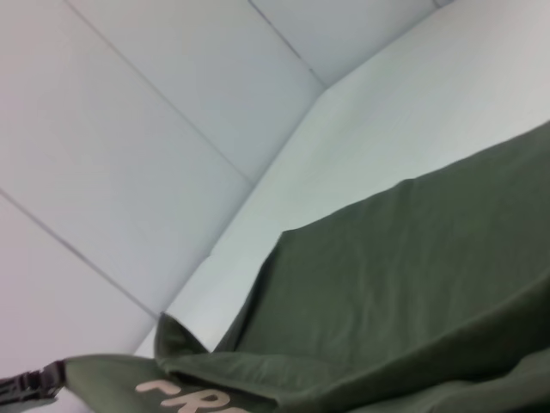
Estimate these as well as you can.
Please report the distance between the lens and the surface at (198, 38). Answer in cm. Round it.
124 cm

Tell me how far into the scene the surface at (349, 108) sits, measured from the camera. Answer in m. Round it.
1.07 m

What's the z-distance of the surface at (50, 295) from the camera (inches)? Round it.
36 in

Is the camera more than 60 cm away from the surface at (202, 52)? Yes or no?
Yes

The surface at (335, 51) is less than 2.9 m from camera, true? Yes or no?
Yes

